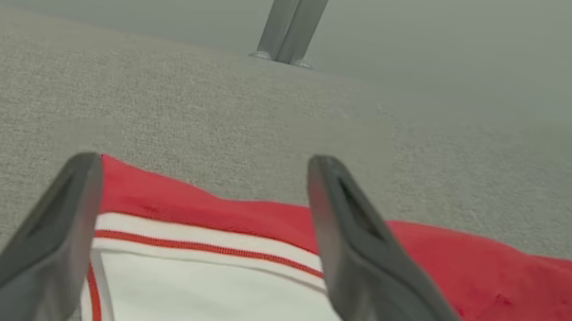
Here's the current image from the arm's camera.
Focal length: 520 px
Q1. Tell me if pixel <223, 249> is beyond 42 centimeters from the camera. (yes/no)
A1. No

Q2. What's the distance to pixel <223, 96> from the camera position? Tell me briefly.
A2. Pixel <223, 96> is at a depth of 37.5 centimeters.

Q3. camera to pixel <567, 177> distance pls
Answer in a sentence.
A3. The distance between the camera and pixel <567, 177> comes out to 45.9 centimeters.

